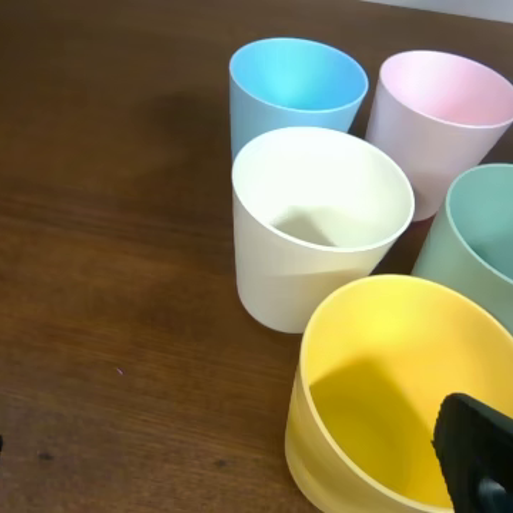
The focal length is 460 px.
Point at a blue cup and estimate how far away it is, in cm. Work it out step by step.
Position in the image: (297, 80)
Endpoints: (231, 102), (362, 71)
Size in the image = √((362 - 231)² + (102 - 71)²) = 135 px
True size ≈ 7.7 cm
Distance = focal length · true size / size in the image = 460 · 7.7 / 135 = 26.2 cm
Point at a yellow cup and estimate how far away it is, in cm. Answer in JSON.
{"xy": [405, 344], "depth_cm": 18.4}
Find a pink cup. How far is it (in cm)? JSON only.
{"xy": [429, 94], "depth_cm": 28.6}
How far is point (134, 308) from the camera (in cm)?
25.1
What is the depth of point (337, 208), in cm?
23.9
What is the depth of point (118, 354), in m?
0.233
